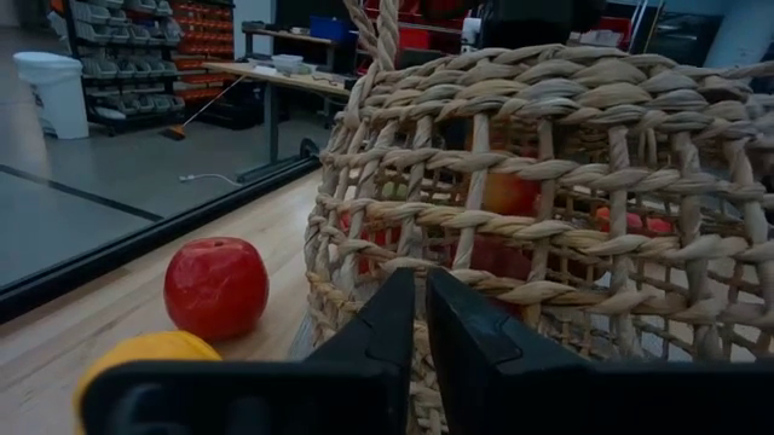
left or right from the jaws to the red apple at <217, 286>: Left.
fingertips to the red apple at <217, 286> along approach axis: 15 centimeters.
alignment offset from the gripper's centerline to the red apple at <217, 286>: Left 14 centimeters, down 9 centimeters.
